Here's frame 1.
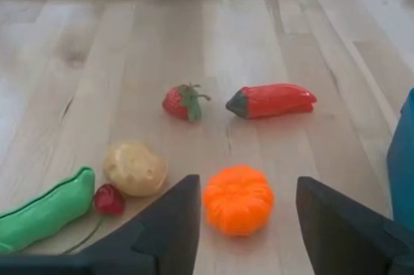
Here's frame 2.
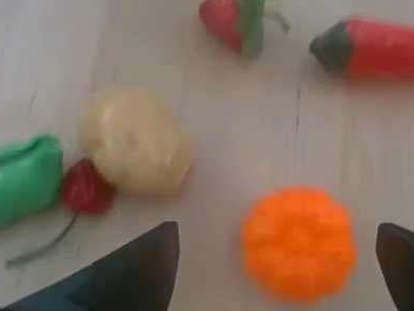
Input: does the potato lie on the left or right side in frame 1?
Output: left
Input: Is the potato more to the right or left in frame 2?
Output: left
